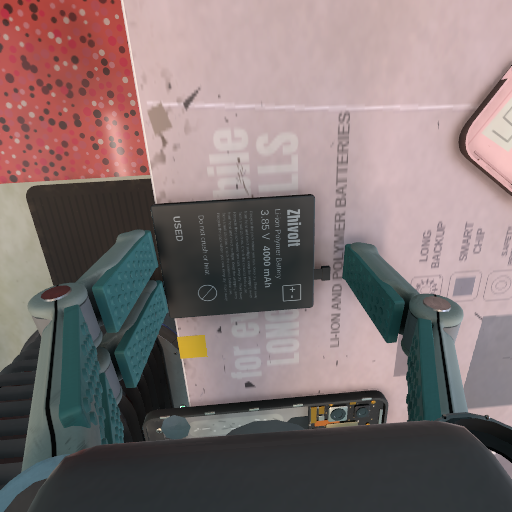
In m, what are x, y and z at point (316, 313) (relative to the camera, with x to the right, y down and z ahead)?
(0.034, 0.033, 0.169)

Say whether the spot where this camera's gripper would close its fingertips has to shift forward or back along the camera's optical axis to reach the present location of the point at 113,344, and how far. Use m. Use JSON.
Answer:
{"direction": "back", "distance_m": 0.026}

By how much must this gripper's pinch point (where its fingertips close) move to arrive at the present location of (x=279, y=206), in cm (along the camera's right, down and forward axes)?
(1.3, -3.4, 1.1)

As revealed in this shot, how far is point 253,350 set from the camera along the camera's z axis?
0.573 feet

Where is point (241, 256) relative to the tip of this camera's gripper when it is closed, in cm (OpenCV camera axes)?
(-0.6, -1.0, 1.8)

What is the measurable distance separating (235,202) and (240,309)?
58mm

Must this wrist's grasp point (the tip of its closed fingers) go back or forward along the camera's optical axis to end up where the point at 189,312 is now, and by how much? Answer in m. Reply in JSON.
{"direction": "forward", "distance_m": 0.027}

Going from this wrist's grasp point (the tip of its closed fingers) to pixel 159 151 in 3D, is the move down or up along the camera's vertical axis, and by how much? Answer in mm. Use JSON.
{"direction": "up", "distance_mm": 58}

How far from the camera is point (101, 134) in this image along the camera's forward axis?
816 millimetres

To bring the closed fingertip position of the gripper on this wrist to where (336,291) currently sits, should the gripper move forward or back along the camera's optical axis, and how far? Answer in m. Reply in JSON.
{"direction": "forward", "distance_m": 0.033}

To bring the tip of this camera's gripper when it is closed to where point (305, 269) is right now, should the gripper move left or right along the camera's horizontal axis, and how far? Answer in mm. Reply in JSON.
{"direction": "right", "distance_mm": 27}

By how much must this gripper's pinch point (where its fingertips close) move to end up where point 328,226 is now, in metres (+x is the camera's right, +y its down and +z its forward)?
(0.038, -0.025, 0.020)

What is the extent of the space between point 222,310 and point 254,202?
0.06 m

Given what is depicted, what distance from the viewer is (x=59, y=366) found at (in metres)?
0.06

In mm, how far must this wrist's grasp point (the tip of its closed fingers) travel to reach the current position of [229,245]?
25

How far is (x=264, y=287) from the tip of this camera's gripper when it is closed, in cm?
2.6

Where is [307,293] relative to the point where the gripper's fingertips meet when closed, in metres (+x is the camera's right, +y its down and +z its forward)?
(0.029, 0.010, 0.028)

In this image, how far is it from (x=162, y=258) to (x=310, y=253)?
0.245 feet

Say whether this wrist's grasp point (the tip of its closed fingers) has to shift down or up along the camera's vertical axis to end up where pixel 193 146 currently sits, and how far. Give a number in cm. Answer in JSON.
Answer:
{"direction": "up", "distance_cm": 6.0}

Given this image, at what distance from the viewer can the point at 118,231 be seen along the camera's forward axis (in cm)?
90.9
